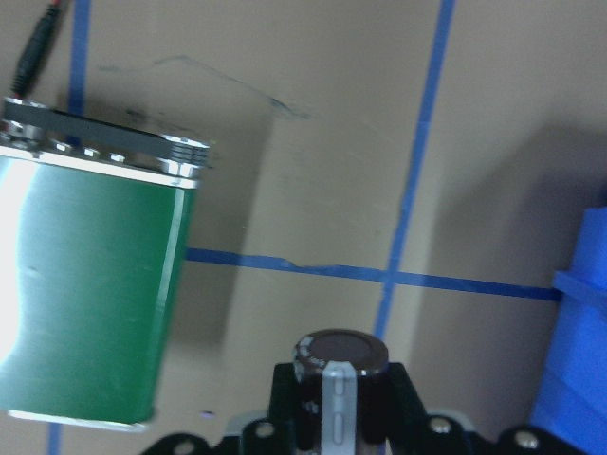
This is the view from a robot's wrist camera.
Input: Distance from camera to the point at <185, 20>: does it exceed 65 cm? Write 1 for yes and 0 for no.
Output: 0
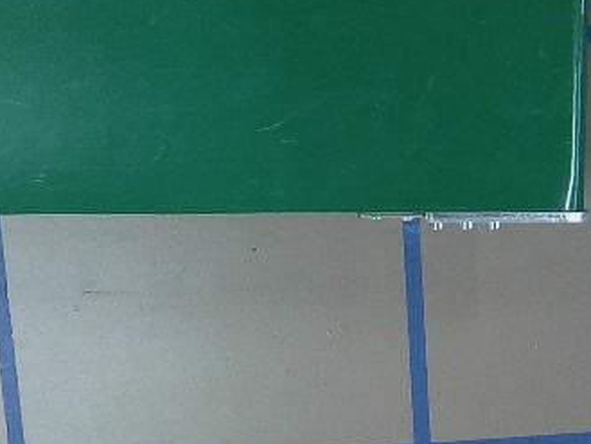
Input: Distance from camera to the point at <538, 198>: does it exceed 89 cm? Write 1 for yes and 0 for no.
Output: 0
